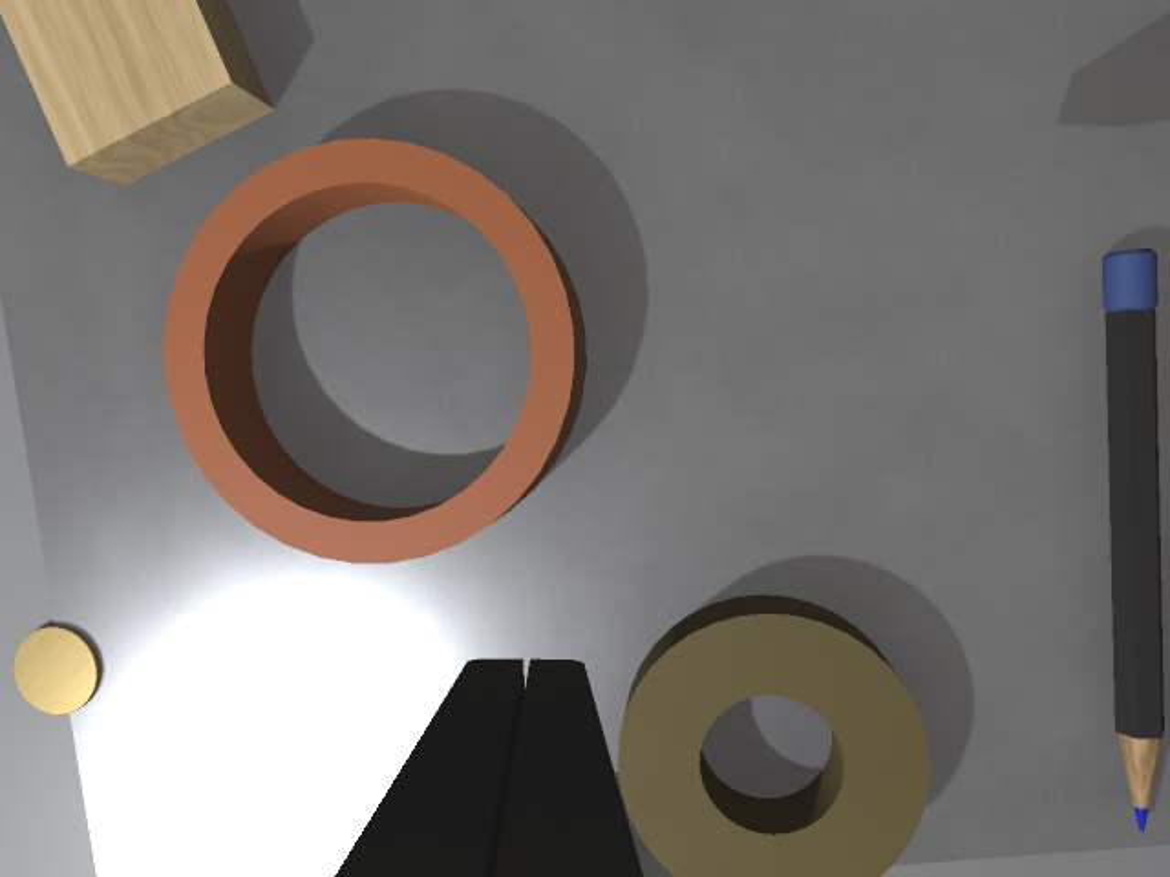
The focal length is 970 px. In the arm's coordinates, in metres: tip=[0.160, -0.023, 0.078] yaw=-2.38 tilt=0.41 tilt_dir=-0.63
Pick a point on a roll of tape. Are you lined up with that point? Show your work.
Roll of tape: pixel (799, 824)
Going straight down, the gripper lands at: (622, 510)
Error right in the picture ≈ 0.041 m
Error up in the picture ≈ -0.070 m
Picture right, in the arm's axes = (cos(yaw), sin(yaw)) = (cos(-2.38), sin(-2.38)) = (-0.724, -0.690)
Picture up, in the arm's axes = (-sin(yaw), cos(yaw)) = (0.690, -0.724)
Move = error right × picture right + error up × picture up = 0.041 × (-0.724, -0.690) + (-0.070) × (0.690, -0.724) = (-0.078, 0.022) m
New position = tip + move = (0.160, -0.023) + (-0.078, 0.022) = (0.082, -0.001) m
Distance to move = √((-0.078)² + 0.022²) = 0.081 m
Lined up (within 0.02 m)? 0.081 ≥ 0.02, so no
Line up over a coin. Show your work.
Coin: pixel (57, 669)
Going straight down, the gripper lands at: (622, 510)
Error right in the picture ≈ -0.149 m
Error up in the picture ≈ -0.045 m
Picture right, in the arm's axes = (cos(yaw), sin(yaw)) = (cos(-2.38), sin(-2.38)) = (-0.724, -0.690)
Picture up, in the arm's axes = (-sin(yaw), cos(yaw)) = (0.690, -0.724)
Move = error right × picture right + error up × picture up = -0.149 × (-0.724, -0.690) + (-0.045) × (0.690, -0.724) = (0.077, 0.135) m
New position = tip + move = (0.160, -0.023) + (0.077, 0.135) = (0.237, 0.112) m
Distance to move = √(0.077² + 0.135²) = 0.155 m
Already lined up (within 0.02 m)? 0.155 ≥ 0.02, so no
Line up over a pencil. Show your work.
Pencil: pixel (1134, 514)
Going straight down, the gripper lands at: (622, 510)
Error right in the picture ≈ 0.114 m
Error up in the picture ≈ 0.002 m
Picture right, in the arm's axes = (cos(yaw), sin(yaw)) = (cos(-2.38), sin(-2.38)) = (-0.724, -0.690)
Picture up, in the arm's axes = (-sin(yaw), cos(yaw)) = (0.690, -0.724)
Move = error right × picture right + error up × picture up = 0.114 × (-0.724, -0.690) + 0.002 × (0.690, -0.724) = (-0.081, -0.080) m
New position = tip + move = (0.160, -0.023) + (-0.081, -0.080) = (0.079, -0.103) m
Distance to move = √((-0.081)² + (-0.080)²) = 0.114 m
Already lined up (within 0.02 m)? 0.114 ≥ 0.02, so no
